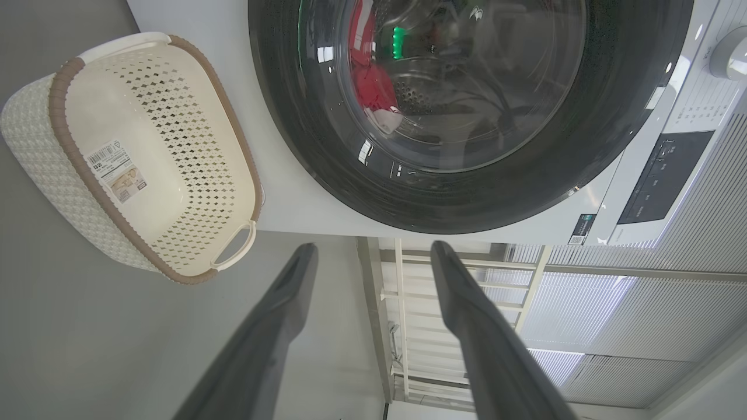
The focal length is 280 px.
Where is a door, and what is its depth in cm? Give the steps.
Position in the image: (280, 87)
Edge pixels: (272, 117), (652, 117)
Size in the image = 652 - 272 = 380 px
True size ≈ 48.1 cm
Depth = focal length * true size / size in the image = 280 * 48.1 / 380 = 35.4 cm
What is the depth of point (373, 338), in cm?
207.3
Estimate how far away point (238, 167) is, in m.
0.502
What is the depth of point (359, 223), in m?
0.557
